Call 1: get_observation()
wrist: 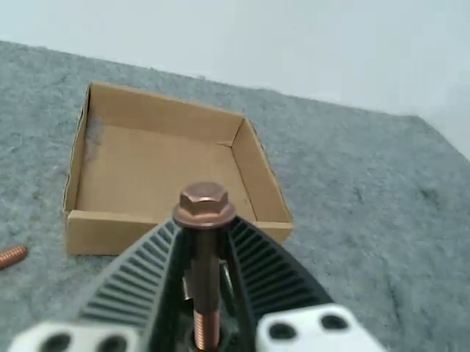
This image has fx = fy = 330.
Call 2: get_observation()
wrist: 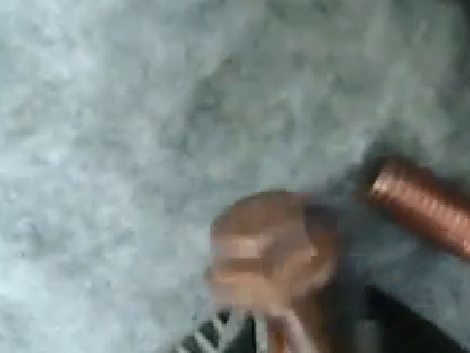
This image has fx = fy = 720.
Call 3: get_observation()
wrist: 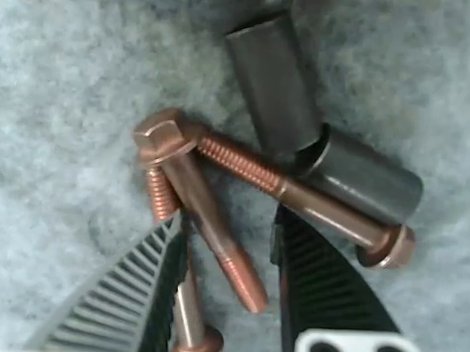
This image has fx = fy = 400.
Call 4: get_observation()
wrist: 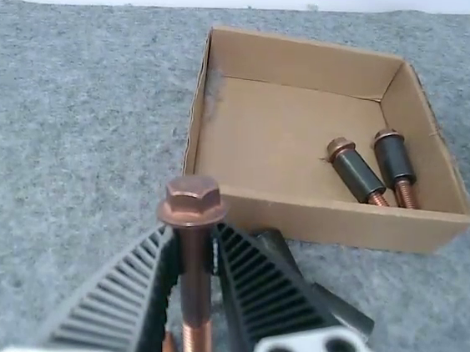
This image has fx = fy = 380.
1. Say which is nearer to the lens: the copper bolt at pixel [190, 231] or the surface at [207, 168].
The copper bolt at pixel [190, 231]
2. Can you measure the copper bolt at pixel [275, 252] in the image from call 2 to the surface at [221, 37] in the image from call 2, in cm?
3.6 cm
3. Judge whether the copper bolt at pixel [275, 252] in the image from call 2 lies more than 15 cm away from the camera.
No
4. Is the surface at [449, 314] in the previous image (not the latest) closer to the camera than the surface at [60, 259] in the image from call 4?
Yes
